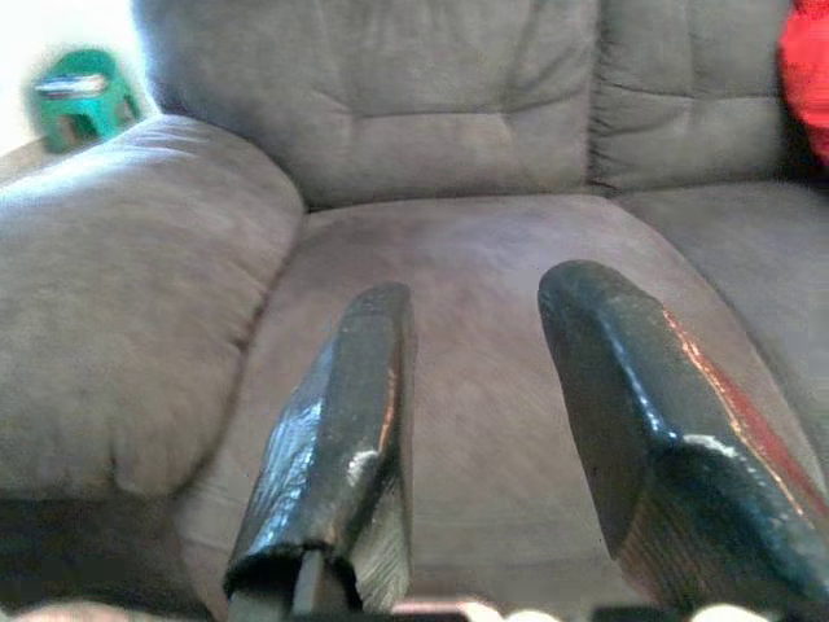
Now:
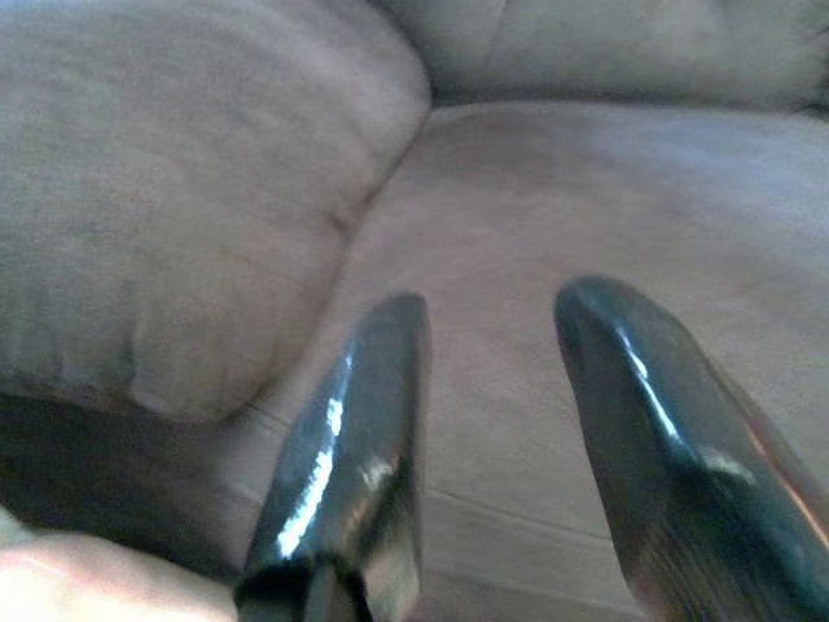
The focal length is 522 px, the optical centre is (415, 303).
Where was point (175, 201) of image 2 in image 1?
[130, 361]
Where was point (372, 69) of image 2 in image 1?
[251, 208]
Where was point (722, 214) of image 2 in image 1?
[501, 291]
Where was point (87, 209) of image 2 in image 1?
[79, 379]
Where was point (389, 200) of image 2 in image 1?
[275, 311]
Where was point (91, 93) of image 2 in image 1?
[67, 303]
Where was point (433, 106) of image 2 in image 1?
[305, 217]
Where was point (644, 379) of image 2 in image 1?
on the gripper
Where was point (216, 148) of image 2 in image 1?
[149, 318]
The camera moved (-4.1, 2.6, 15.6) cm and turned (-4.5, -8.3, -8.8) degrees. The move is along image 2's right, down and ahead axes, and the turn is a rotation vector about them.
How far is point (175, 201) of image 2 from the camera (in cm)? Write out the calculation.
In image 1: (130, 361)
Lens distortion: small
With the camera's turn undone = (130, 361) rotated by (4.5, 8.3, 8.8) degrees = (220, 282)
Disparity in y = 282 − 201 = 81 px
Pixels from centre = 282 − 303 = -21 px
Depth = (focal length × move down − pixels from centre × move ahead) / disparity = (522 × 2.6 − (-21) × 15.6) / 81 = (1357.2 − (-327.6)) / 81 = 1684.8 / 81 = 20.8 cm
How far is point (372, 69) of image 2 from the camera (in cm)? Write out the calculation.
In image 1: (251, 208)
Lens distortion: small
With the camera's turn undone = (251, 208) rotated by (4.5, 8.3, 8.8) degrees = (348, 151)
Disparity in y = 151 − 69 = 82 px
Pixels from centre = 151 − 303 = -152 px
Depth = (focal length × move down − pixels from centre × move ahead) / disparity = (522 × 2.6 − (-152) × 15.6) / 82 = (1357.2 − (-2371.2)) / 82 = 3728.4 / 82 = 45.5 cm
